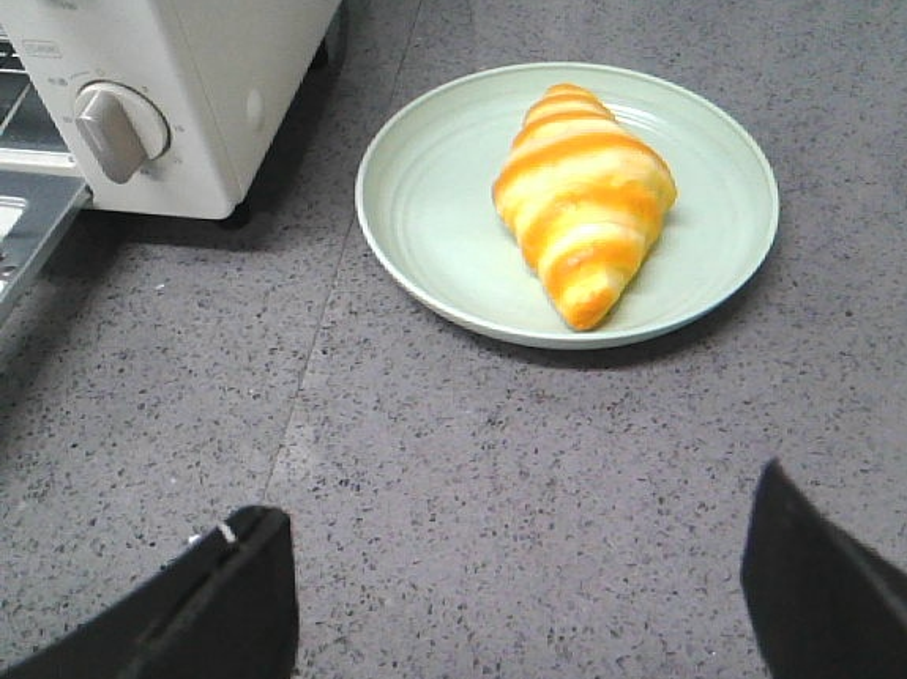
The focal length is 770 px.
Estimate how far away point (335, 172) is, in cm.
41.4
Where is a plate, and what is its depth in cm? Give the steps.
Location: (432, 227)
Edge pixels: (357, 206), (776, 206)
Apparent size = 776 - 357 = 419 px
True size ≈ 19.1 cm
Distance = focal length · true size / apparent size = 770 · 19.1 / 419 = 35.1 cm
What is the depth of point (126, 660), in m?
0.074
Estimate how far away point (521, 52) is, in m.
0.489
